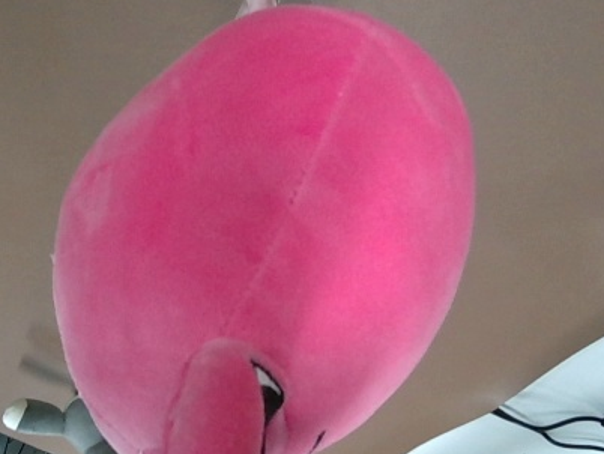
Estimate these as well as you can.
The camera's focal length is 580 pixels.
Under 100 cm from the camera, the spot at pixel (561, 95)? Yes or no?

yes

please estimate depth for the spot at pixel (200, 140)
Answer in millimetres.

152 mm

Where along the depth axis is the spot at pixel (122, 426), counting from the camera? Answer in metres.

0.137 m

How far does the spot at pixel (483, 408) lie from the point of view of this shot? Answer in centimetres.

80.9 cm

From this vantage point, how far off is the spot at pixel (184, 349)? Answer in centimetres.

12.8 cm

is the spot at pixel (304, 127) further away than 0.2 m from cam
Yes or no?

no

